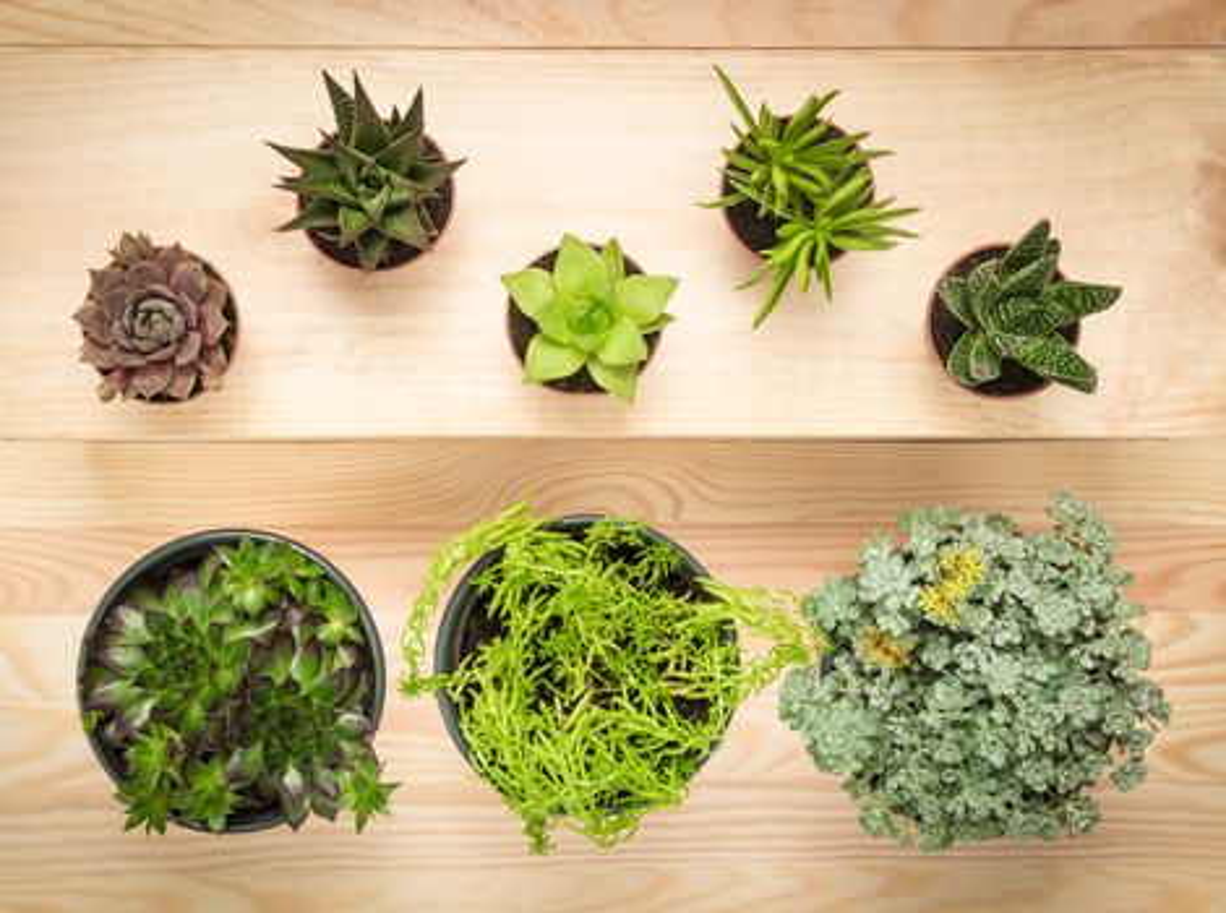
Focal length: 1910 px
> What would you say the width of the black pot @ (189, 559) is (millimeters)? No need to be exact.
109
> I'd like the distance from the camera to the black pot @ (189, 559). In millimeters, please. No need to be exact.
706
